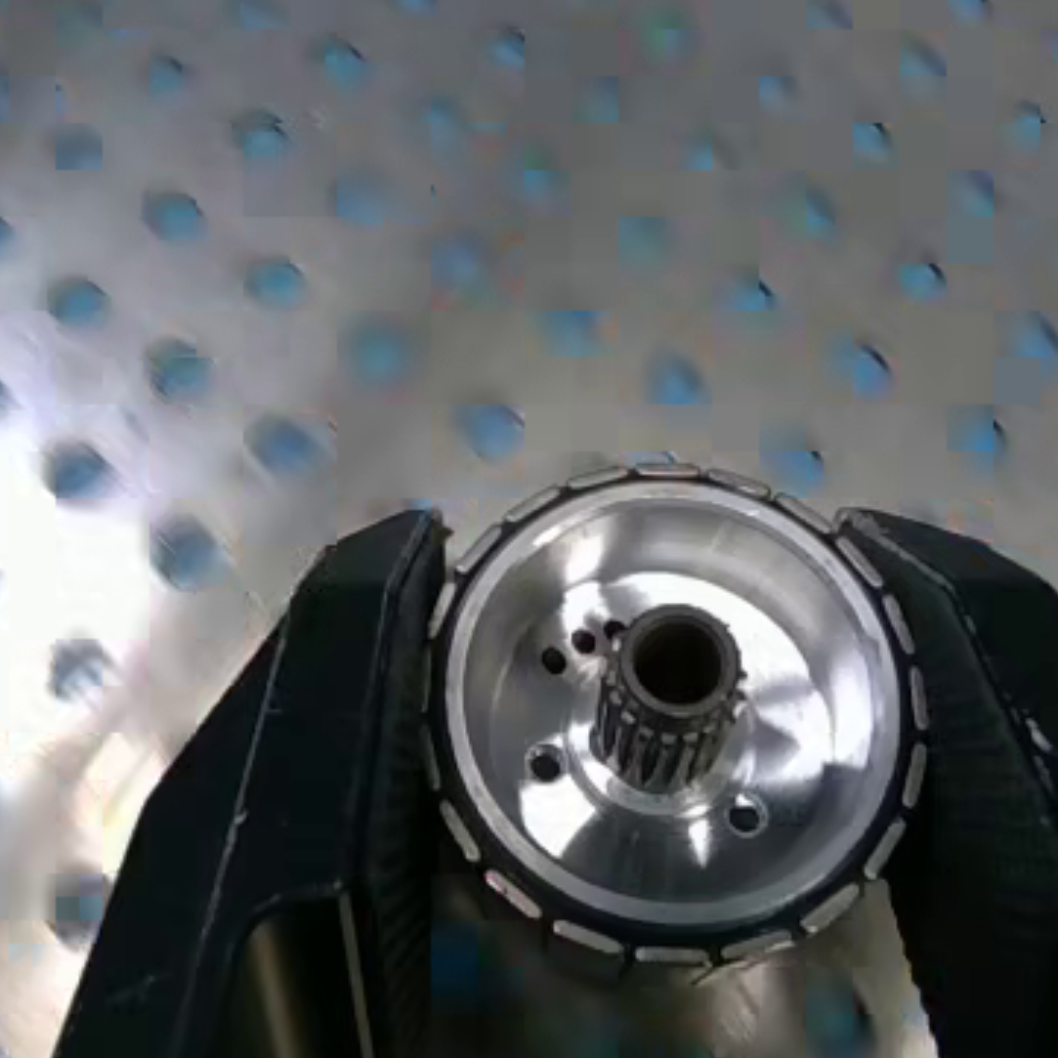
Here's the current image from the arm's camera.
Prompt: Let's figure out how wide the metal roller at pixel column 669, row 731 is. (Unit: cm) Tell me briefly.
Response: My estimate is 3.4 cm.

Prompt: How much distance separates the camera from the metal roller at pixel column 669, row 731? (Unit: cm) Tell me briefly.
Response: I'd say 8.0 cm.

